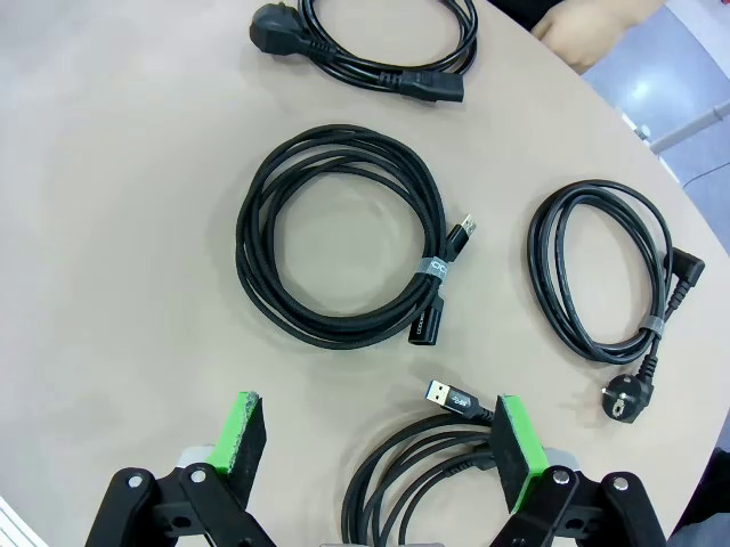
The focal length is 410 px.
In this image, the depth of point (675, 32) is roughly 65 inches.
In camera coordinates, point (397, 411) has a depth of 10 inches.
The z-distance from the camera to point (638, 458) is 11 inches.
